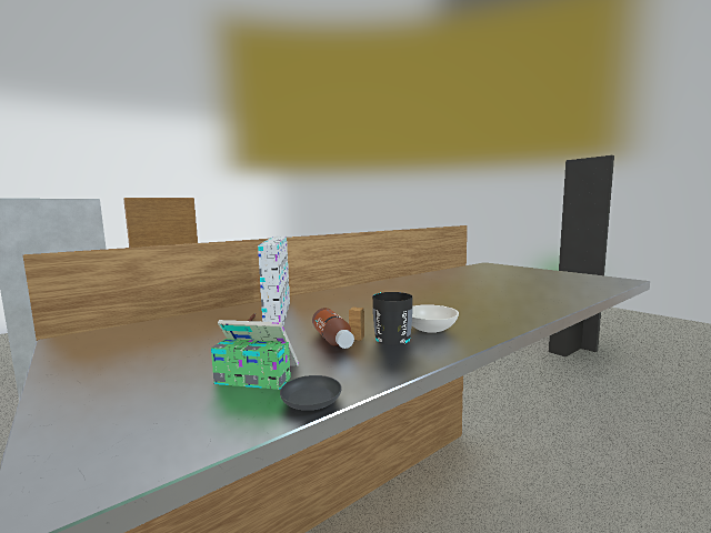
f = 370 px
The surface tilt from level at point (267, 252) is 90°.
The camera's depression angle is 9°.
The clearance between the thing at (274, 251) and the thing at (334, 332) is 64 millimeters.
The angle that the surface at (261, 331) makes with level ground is 56°.
